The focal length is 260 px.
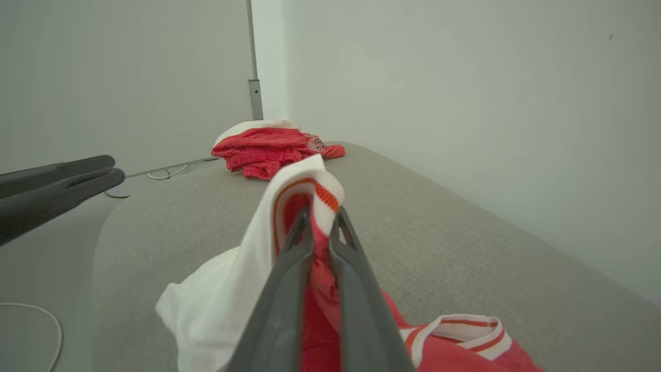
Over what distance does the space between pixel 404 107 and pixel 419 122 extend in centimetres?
6.1

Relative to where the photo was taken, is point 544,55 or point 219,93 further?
point 219,93

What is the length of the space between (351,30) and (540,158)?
0.59 m

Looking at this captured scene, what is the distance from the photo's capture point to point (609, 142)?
1.182 feet

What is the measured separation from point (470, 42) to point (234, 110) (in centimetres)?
85.6

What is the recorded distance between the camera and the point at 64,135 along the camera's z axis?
2.485ft

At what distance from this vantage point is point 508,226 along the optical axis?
32.6 centimetres

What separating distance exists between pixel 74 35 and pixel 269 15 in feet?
2.02

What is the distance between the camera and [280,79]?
1.08m

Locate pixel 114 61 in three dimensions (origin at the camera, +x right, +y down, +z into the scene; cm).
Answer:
(-67.6, -45.2, 75.2)

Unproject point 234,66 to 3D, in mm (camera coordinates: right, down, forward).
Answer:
(-368, -531, 949)

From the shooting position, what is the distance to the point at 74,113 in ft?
2.47

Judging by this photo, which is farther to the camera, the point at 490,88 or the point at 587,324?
the point at 490,88

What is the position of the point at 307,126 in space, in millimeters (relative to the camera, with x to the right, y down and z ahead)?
(-100, -333, 1055)

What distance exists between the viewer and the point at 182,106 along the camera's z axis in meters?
0.91

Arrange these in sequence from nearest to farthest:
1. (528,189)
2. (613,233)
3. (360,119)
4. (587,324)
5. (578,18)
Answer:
(587,324) < (578,18) < (613,233) < (528,189) < (360,119)

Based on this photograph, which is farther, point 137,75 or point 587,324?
point 137,75

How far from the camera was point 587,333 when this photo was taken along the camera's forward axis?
198 millimetres

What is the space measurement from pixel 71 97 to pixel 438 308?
1114 millimetres

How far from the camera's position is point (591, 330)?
20.0cm

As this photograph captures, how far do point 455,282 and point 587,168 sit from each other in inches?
13.91

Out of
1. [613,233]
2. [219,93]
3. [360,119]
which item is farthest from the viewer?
[219,93]

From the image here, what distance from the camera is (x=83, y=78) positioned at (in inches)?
28.78
